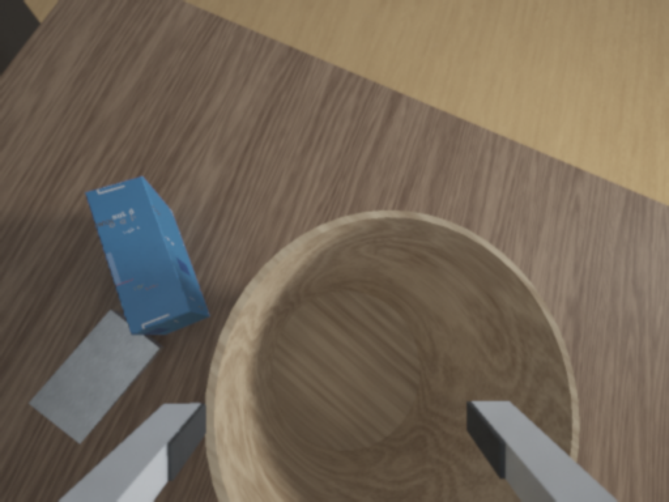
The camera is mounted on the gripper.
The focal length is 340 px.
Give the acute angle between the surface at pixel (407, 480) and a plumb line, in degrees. 10°
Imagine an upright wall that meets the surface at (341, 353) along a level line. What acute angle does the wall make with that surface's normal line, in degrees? 0°
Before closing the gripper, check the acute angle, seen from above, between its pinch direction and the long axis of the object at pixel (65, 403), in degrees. 53°
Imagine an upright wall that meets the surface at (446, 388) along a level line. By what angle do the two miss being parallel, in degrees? 10°
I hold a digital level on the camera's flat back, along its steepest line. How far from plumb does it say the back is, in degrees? 73°
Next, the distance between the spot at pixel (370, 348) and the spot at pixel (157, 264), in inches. 6.9 in
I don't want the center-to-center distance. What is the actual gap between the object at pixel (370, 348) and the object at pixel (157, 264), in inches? 1.6 in
